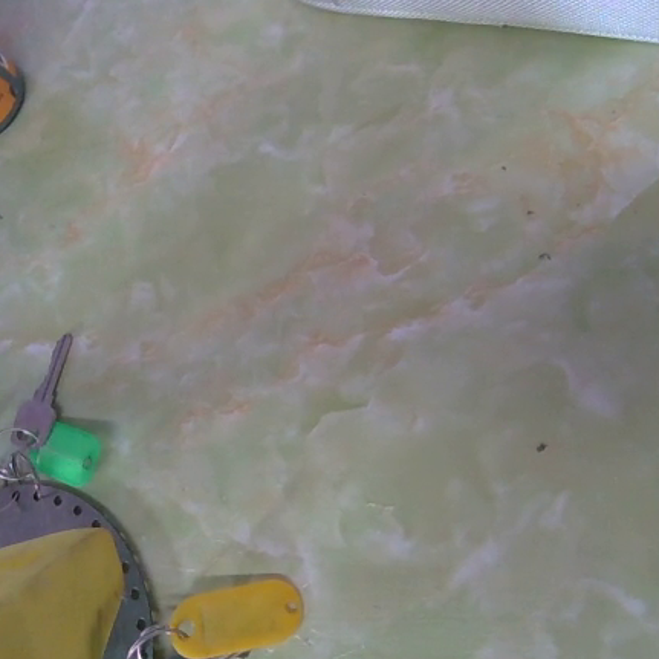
**Question:** Could you work out the full three-part move from my fingertips to the yellow-tagged key located at <236, 620>?
[a] right: 6.2 centimeters / up: 11.8 centimeters / forward: 8.1 centimeters [b] left: 6.2 centimeters / up: 11.8 centimeters / forward: 8.1 centimeters [c] left: 6.2 centimeters / down: 11.8 centimeters / forward: 8.1 centimeters [d] right: 6.2 centimeters / down: 11.8 centimeters / forward: 8.1 centimeters
**Answer:** c

